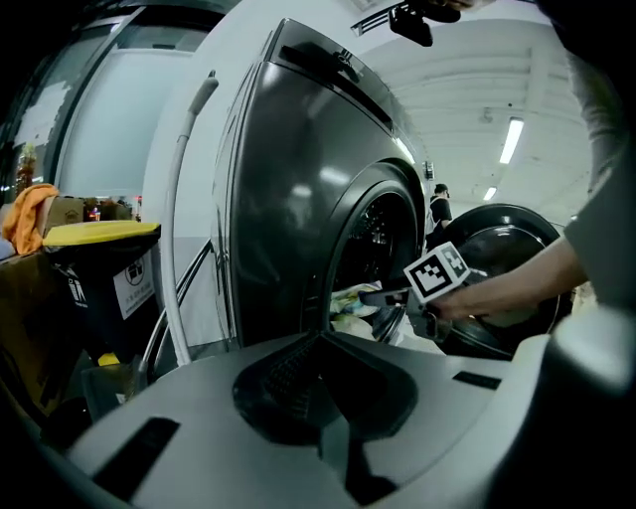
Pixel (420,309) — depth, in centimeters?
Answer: The depth is 20.4 centimeters.
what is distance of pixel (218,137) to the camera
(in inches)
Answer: Somewhere near 21.7 inches.
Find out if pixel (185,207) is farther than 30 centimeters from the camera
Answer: yes
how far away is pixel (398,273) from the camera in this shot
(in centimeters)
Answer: Roughly 43.1 centimeters from the viewpoint.
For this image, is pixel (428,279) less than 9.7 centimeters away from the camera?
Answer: no
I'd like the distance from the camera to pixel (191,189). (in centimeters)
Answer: Pixel (191,189) sits about 54.4 centimeters away.
